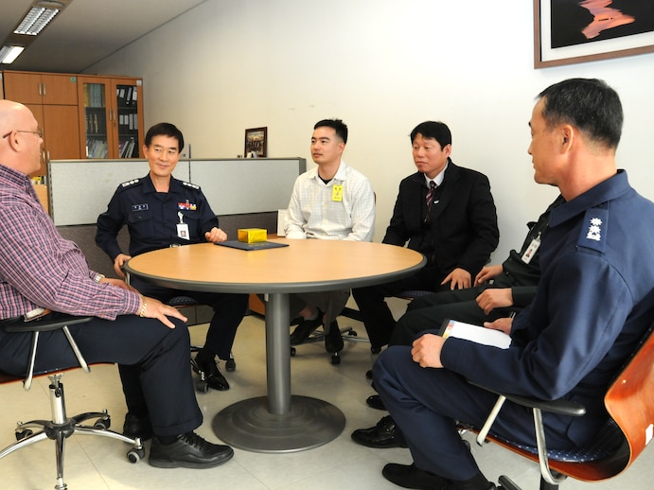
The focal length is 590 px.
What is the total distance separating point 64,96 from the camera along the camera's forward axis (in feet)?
24.9

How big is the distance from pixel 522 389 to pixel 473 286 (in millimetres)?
1692

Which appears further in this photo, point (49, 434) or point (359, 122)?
point (359, 122)

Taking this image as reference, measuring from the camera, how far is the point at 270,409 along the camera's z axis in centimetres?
264

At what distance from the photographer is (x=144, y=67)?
24.7 ft

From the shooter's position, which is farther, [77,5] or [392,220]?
[77,5]

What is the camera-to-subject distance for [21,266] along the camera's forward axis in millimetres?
1852

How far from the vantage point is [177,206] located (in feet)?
10.8

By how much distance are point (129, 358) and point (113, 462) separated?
505 mm

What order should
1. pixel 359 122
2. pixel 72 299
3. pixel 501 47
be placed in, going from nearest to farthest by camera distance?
pixel 72 299 < pixel 501 47 < pixel 359 122

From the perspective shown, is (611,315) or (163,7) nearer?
(611,315)

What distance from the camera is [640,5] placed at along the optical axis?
261 cm

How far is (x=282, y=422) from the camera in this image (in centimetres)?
257

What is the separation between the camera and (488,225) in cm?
308

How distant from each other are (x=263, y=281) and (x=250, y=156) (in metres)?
3.56

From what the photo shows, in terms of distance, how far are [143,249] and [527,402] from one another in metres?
2.42

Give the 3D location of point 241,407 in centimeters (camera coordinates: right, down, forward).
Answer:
(-40, 76, 277)

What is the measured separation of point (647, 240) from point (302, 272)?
1.13 m

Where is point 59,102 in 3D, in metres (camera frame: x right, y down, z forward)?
(-3.45, -1.83, 7.56)

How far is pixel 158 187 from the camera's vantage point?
3299 mm

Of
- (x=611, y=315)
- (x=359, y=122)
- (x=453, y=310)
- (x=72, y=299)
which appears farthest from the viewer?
(x=359, y=122)

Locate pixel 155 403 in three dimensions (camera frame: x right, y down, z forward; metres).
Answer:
(-0.63, 0.58, 2.16)

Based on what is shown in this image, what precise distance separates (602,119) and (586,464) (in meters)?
0.81
